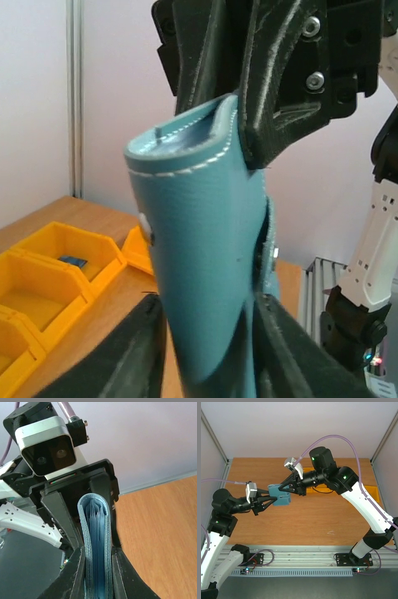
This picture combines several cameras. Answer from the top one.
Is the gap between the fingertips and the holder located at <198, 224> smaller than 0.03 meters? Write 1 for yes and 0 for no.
0
